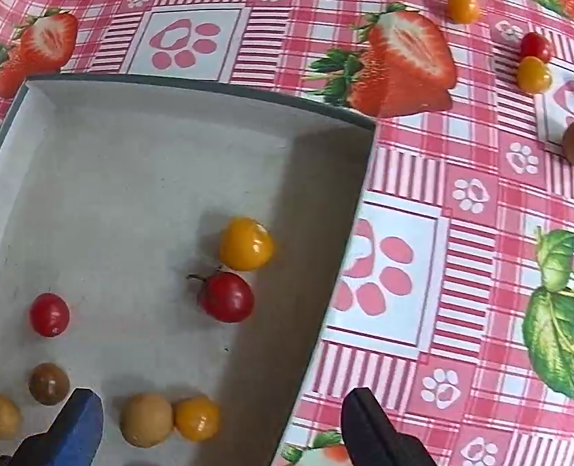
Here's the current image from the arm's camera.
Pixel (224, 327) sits 19.1 centimetres from the camera.
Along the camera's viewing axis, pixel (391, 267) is 19.4 centimetres out.
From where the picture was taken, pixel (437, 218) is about 19.8 centimetres away.
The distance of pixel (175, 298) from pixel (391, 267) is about 10.6 centimetres.
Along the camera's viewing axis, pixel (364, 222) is 20.0 centimetres out.
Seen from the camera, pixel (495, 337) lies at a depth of 18.0 centimetres.
